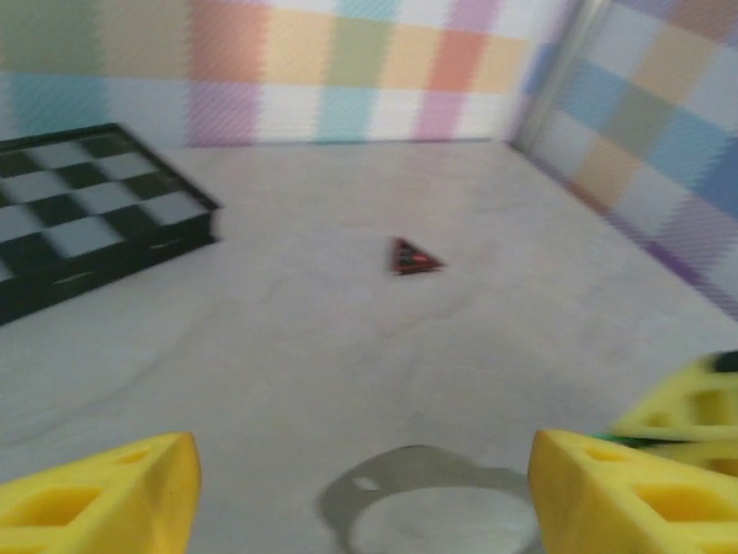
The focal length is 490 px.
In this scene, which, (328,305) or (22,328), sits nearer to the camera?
(22,328)

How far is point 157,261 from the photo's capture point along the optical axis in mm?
421

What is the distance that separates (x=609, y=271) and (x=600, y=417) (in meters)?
0.26

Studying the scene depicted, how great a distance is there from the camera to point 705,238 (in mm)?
693

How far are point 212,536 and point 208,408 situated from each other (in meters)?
0.09

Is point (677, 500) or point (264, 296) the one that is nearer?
point (677, 500)

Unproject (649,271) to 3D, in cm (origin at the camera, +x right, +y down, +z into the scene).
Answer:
(37.2, -0.7, 64.4)

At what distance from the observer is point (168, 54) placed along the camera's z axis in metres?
0.52

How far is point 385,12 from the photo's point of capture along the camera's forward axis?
61.9 cm

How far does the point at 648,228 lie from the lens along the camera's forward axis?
2.488 feet

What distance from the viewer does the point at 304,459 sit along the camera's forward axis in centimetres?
32.4

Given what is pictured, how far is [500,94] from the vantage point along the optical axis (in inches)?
32.29

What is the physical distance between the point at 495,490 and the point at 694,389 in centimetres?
23.1

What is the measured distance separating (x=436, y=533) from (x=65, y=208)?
376 mm

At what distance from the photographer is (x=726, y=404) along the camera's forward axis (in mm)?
140

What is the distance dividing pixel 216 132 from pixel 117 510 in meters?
0.60

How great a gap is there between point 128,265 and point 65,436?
15.1cm

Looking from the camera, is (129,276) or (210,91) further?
(210,91)

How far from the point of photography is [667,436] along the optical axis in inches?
5.68

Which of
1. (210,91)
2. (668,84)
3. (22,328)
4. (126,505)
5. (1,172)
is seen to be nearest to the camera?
(126,505)

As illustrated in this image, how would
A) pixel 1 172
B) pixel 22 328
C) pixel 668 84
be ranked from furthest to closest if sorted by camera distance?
pixel 668 84 > pixel 1 172 > pixel 22 328

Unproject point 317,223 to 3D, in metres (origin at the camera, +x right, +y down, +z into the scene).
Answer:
(-0.057, -0.059, 0.535)

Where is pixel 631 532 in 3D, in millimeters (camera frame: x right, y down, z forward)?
(33, 33, 62)
